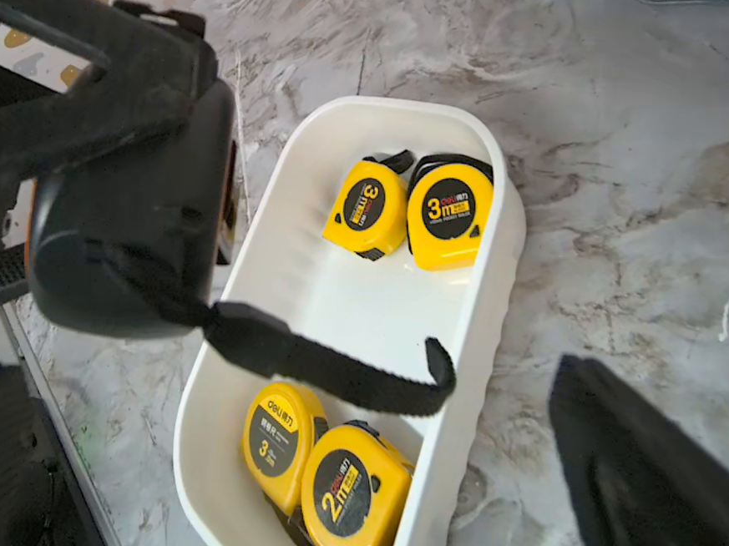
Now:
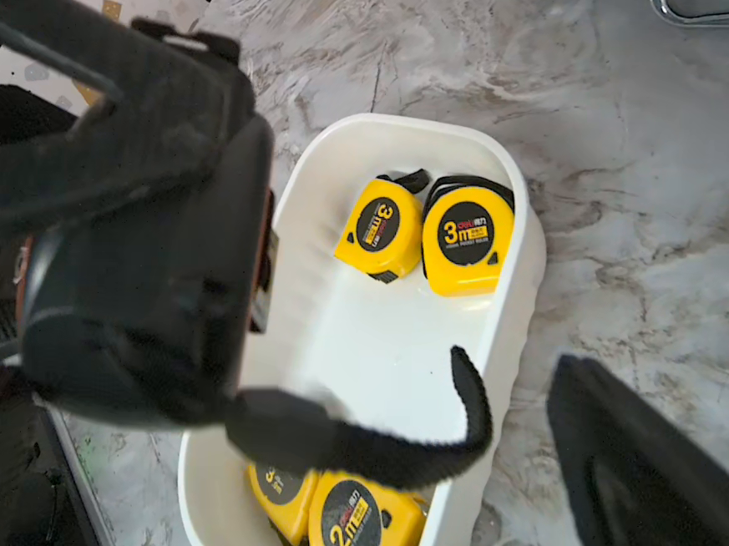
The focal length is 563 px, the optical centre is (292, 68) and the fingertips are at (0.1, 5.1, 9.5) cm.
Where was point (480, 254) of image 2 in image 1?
[462, 227]
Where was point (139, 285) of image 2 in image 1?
[130, 211]
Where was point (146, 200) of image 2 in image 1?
[133, 145]
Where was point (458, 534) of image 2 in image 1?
[444, 495]
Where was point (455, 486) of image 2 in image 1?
[439, 447]
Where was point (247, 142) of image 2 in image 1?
[213, 99]
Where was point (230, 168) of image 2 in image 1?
[200, 120]
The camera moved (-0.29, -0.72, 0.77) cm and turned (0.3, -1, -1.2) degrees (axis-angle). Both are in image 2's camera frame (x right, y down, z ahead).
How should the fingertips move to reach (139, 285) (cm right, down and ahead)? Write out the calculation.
Match in image 1: (130, 211)
Lens distortion: small
With the camera's turn undone = (130, 211) rotated by (-0.3, 1, 1.2) degrees = (137, 210)
Disparity in y = 210 − 285 = -75 px
Pixels from centre = 210 − 68 = 142 px
Depth = (focal length × move down − pixels from centre × move ahead) / disparity = (563 × (-0.72) − 142 × 0.77) / (-75) = (-405.36 − 109.34) / (-75) = -514.7 / (-75) = 6.9 cm
Right of the camera = (x − centre x) × depth / focal length = (139 − 292) × 6.9 / 563 = -1.9 cm
Down from the camera = (y − centre y) × depth / focal length = (285 − 68) × 6.9 / 563 = 2.7 cm
From the fingertips = (right, down, depth) − fingertips = (-1.9, 2.7, 6.9) − (0.1, 5.1, 9.5) = (-2.0, -2.4, -2.6) cm
If I closed now, would that point be between the fingertips? no
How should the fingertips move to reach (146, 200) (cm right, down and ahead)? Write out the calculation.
Match in image 1: (133, 145)
Lens distortion: small
With the camera's turn undone = (133, 145) rotated by (-0.3, 1, 1.2) degrees = (142, 144)
Disparity in y = 144 − 200 = -56 px
Pixels from centre = 144 − 68 = 76 px
Depth = (focal length × move down − pixels from centre × move ahead) / disparity = (563 × (-0.72) − 76 × 0.77) / (-56) = (-405.36 − 58.52) / (-56) = -463.88 / (-56) = 8.3 cm
Right of the camera ≈ -2.1 cm
Down from the camera ≈ 1.8 cm
From the fingertips = (right, down, depth) − fingertips = (-2.1, 1.8, 8.3) − (0.1, 5.1, 9.5) = (-2.2, -3.3, -1.2) cm
If I closed now, would that point be between the fingertips? no
